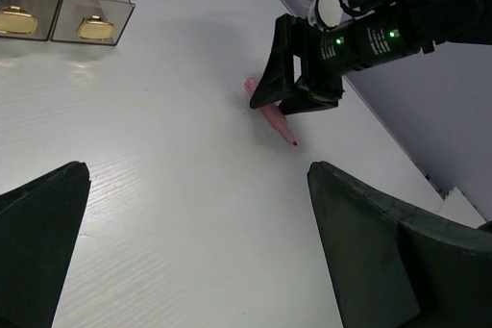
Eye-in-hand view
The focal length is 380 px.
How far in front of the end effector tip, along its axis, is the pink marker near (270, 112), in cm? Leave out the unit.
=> 26
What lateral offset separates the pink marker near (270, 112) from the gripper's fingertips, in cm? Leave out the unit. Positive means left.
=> -9
